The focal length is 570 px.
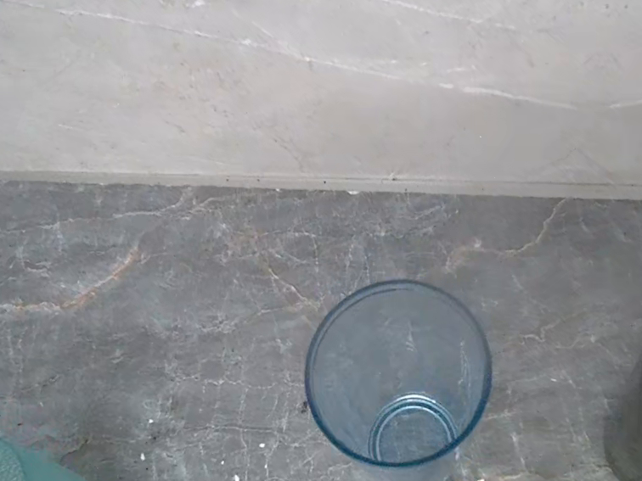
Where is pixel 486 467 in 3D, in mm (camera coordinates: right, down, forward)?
(106, 137, 341)

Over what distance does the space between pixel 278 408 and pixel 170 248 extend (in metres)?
0.16

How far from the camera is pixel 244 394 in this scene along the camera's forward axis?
40.5cm

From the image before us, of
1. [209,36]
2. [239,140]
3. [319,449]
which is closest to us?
[319,449]

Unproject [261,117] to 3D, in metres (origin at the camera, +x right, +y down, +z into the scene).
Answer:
(-0.043, -0.084, 0.470)

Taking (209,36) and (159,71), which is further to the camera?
(159,71)

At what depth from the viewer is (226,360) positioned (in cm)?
42.2

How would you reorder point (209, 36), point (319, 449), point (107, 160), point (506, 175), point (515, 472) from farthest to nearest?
point (107, 160)
point (506, 175)
point (209, 36)
point (319, 449)
point (515, 472)

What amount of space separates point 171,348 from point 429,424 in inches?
7.91

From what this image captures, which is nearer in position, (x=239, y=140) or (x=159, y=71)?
(x=159, y=71)

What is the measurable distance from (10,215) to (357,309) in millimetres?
396

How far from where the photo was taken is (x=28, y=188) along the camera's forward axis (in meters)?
0.55

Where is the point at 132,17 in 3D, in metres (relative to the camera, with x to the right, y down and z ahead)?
(-0.121, -0.131, 0.421)

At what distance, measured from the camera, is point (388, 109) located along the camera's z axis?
43.5 centimetres

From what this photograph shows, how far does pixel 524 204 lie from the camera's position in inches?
17.11

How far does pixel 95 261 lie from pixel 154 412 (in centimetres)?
14.2

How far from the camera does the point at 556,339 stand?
1.230 feet

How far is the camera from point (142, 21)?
1.384 ft

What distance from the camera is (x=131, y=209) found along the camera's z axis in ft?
1.69

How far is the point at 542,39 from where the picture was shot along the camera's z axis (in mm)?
363

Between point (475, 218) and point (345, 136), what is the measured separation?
4.62 inches

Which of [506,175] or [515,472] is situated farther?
[506,175]

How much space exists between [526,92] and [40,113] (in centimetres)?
38.7
